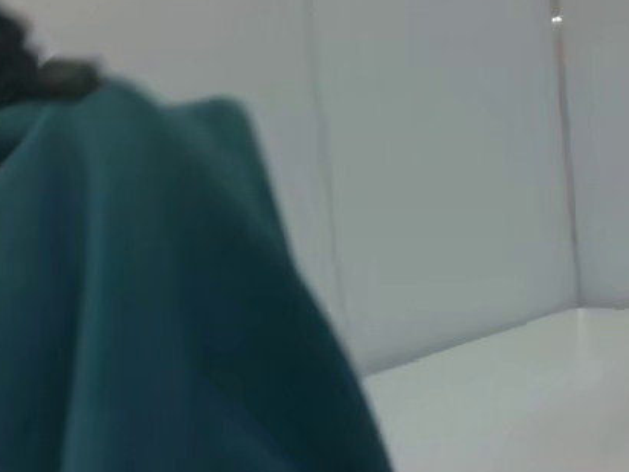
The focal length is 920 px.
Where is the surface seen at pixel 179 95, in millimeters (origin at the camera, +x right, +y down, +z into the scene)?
(-128, -134, 885)

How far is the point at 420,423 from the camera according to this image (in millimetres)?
788

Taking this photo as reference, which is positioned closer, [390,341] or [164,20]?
[164,20]

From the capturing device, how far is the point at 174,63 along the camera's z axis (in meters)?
0.881

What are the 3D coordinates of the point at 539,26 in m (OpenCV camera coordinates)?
(0.293, -0.272, 1.203)

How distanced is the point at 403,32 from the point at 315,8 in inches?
5.06

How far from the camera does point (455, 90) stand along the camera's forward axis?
1118mm

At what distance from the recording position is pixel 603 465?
0.628m

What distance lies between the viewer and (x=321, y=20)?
0.998m

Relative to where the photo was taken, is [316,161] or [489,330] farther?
[489,330]

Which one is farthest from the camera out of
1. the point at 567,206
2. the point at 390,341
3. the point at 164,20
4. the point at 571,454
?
the point at 567,206

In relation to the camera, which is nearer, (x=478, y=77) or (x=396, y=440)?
(x=396, y=440)

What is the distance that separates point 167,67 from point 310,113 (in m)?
0.175

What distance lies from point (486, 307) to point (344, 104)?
32.0cm

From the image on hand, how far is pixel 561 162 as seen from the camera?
1.224 metres

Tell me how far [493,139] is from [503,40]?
0.127 meters

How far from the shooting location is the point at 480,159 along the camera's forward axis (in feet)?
3.740

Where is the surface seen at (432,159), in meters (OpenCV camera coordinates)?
(0.140, -0.091, 1.093)

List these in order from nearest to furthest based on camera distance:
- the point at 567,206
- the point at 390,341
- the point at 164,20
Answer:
the point at 164,20 → the point at 390,341 → the point at 567,206

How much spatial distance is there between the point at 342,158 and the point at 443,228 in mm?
170

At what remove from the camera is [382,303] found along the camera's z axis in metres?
1.035

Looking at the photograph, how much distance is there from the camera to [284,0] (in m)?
0.967

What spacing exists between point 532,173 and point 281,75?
1.312 feet
